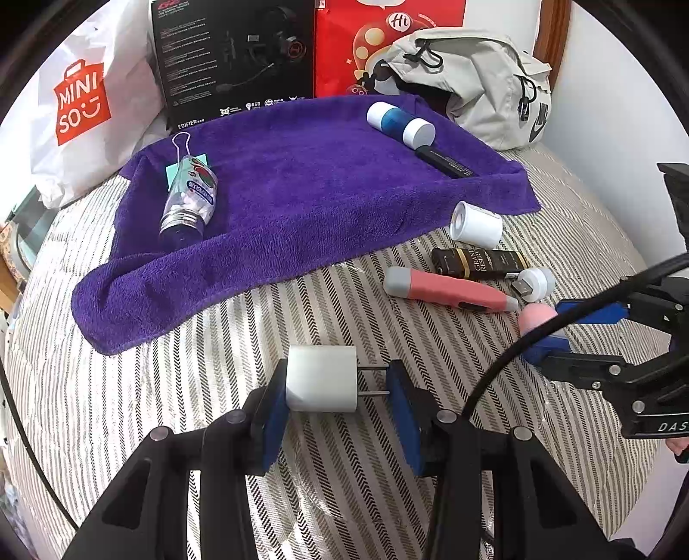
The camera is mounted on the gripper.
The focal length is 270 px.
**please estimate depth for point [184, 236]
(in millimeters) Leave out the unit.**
140

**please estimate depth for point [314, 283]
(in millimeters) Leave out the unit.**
152

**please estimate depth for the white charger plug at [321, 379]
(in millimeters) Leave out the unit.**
99

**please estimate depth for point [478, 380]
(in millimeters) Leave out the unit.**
124

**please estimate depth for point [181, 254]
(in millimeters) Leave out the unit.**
114

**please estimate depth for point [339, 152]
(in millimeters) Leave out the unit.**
226

